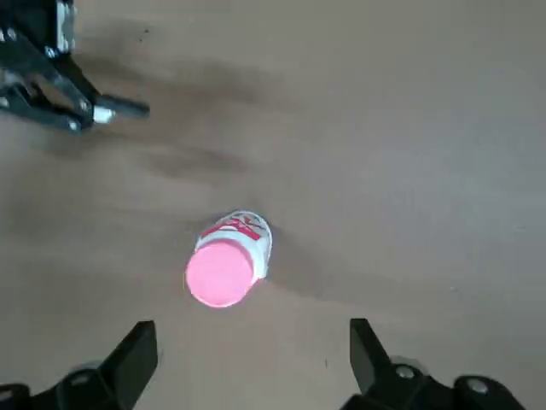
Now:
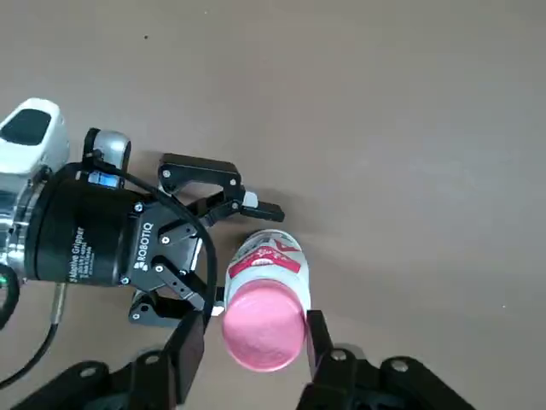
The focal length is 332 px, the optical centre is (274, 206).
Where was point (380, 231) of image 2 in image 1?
[346, 220]
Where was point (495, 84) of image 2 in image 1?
[454, 96]
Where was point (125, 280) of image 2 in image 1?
moved
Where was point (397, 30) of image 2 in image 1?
[371, 43]
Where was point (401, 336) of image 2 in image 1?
[360, 313]
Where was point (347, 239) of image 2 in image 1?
[317, 225]
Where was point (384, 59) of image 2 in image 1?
[358, 68]
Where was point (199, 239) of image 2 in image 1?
moved
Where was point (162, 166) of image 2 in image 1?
moved
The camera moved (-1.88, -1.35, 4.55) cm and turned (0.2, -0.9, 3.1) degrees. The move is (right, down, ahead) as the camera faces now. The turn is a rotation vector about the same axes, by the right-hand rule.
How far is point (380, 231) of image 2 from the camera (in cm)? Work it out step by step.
In image 1: (346, 220)
Lens distortion: small
Without the rotation = (346, 220) rotated by (-0.2, 0.9, -3.1) degrees = (352, 217)
Shift in x = 352 - 380 = -28 px
Pixels from centre = 352 - 274 = 78 px
Depth = (focal length * move right - pixels from centre * move ahead) / shift = (332 * (-1.88) - 78 * 4.55) / (-28) = (-624.16 - 354.9) / (-28) = -979.06 / (-28) = 35.0 cm
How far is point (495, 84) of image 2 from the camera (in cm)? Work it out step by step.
In image 1: (454, 96)
Lens distortion: small
Without the rotation = (454, 96) rotated by (-0.2, 0.9, -3.1) degrees = (454, 87)
Shift in x = 454 - 495 = -41 px
Pixels from centre = 454 - 274 = 180 px
Depth = (focal length * move right - pixels from centre * move ahead) / shift = (332 * (-1.88) - 180 * 4.55) / (-41) = (-624.16 - 819) / (-41) = -1443.16 / (-41) = 35.2 cm
